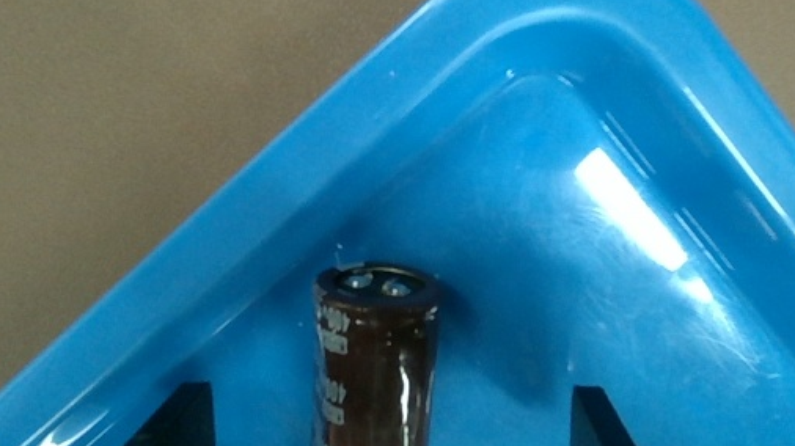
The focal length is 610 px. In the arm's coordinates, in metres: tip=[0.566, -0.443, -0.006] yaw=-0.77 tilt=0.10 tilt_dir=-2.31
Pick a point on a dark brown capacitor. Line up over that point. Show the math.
Dark brown capacitor: at (373, 410)
Where the gripper would land: (392, 418)
Error right in the picture: about -0.002 m
Error up in the picture: about 0.021 m
Picture right, in the arm's axes = (cos(yaw), sin(yaw)) = (cos(-0.77), sin(-0.77)) = (0.718, -0.696)
Picture up, in the arm's axes = (-sin(yaw), cos(yaw)) = (0.696, 0.718)
Move = error right * picture right + error up * picture up = -0.002 * (0.718, -0.696) + 0.021 * (0.696, 0.718) = (0.013, 0.016) m
Target = tip + move = (0.566, -0.443) + (0.013, 0.016) = (0.579, -0.427) m
Length of the move = sqrt(0.013^2 + 0.016^2) = 0.021 m
Lined up before moving (within 0.02 m)? 0.021 >= 0.02, so no
